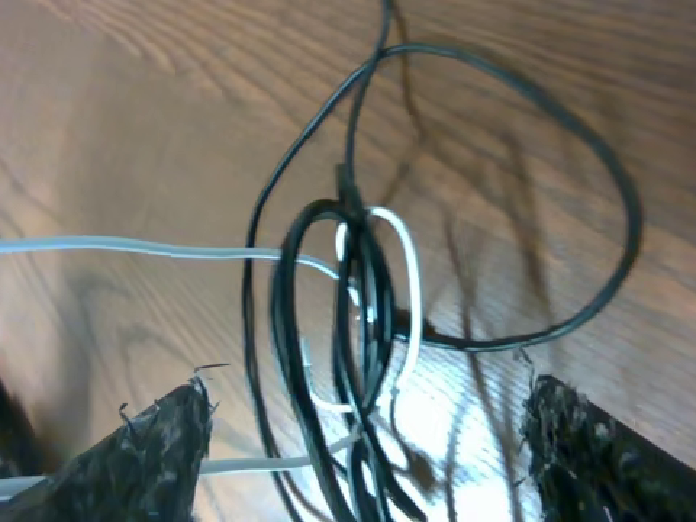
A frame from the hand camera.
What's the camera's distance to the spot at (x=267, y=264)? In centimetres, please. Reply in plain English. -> From where the picture was taken, the spot at (x=267, y=264) is about 31.5 cm away.
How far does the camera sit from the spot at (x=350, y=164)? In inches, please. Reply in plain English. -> In camera coordinates, the spot at (x=350, y=164) has a depth of 11.2 in.
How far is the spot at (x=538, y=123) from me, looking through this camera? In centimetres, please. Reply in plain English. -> The spot at (x=538, y=123) appears at a camera distance of 22.6 cm.
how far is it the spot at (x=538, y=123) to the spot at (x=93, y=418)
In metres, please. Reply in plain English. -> In the real scene, the spot at (x=538, y=123) and the spot at (x=93, y=418) are separated by 0.416 m, point to point.
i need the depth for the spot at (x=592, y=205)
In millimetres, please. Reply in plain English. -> From where the picture was taken, the spot at (x=592, y=205) is about 209 mm away.
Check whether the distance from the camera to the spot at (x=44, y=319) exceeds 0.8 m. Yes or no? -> No.
